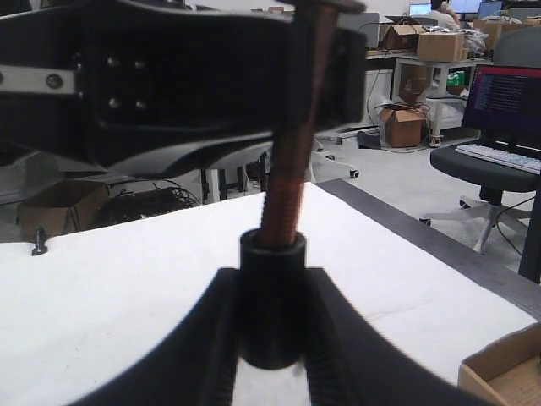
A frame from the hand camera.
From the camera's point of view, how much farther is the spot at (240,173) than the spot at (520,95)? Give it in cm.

By about 86.7 cm.

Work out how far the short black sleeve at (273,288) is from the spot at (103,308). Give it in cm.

My estimate is 49.9 cm.

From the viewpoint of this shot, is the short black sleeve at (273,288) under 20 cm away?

Yes

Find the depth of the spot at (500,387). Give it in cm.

It's roughly 39.7 cm from the lens.

